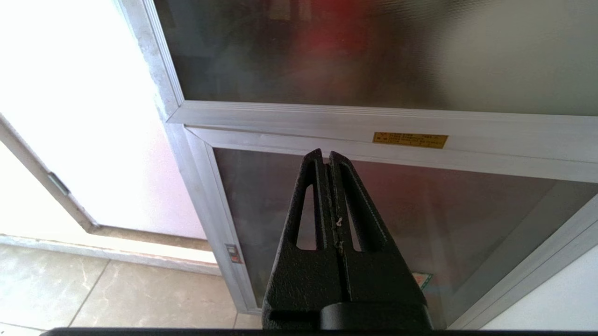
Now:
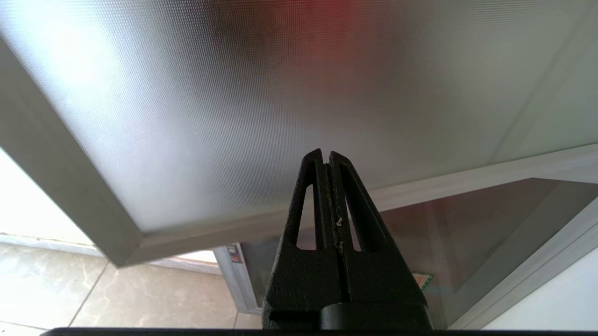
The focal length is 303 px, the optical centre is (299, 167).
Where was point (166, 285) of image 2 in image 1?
[165, 286]
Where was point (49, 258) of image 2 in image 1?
[48, 259]
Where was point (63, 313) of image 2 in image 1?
[62, 314]
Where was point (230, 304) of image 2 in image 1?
[230, 305]
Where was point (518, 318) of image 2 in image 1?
[516, 318]
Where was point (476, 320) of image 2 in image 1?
[475, 320]
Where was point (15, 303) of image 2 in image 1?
[14, 304]
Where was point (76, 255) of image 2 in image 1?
[75, 255]
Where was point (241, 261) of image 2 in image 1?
[240, 261]
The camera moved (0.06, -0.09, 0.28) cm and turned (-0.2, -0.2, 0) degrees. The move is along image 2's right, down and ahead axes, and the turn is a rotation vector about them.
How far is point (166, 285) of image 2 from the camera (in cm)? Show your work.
Match in image 1: (165, 286)
Lens distortion: small
Without the rotation = (165, 286) rotated by (0.2, 0.2, 0) degrees = (166, 285)
Parallax in x = 166 - 166 = 0 px, too small to triangulate
Estimated depth: about 117.7 cm
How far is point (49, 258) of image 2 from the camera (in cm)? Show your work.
Match in image 1: (48, 259)
Lens distortion: small
Without the rotation = (48, 259) rotated by (0.2, 0.2, 0) degrees = (50, 258)
Parallax in x = 50 - 49 = 1 px, too small to triangulate
Estimated depth: about 127.5 cm
